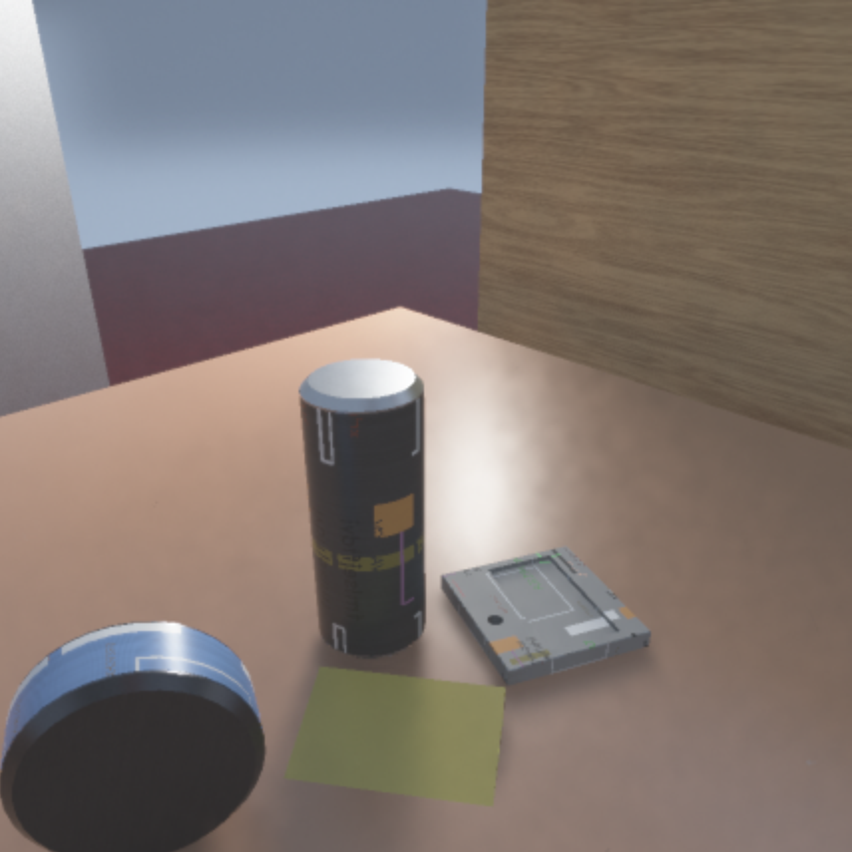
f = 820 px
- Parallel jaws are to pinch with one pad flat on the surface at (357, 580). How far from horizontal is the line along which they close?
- 0°
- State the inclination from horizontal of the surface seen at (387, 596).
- 90°
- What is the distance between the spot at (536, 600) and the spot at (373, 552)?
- 10.6 cm
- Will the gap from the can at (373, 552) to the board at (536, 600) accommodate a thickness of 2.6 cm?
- no
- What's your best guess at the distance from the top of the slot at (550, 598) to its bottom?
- 0.3 cm
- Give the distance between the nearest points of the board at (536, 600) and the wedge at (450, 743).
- 1.2 cm
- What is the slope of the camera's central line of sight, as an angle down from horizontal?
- 25°
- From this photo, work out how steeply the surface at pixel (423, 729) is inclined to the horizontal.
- 10°
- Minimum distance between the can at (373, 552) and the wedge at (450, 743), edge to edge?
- 1.5 cm
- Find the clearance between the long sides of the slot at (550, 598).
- 3.8 cm
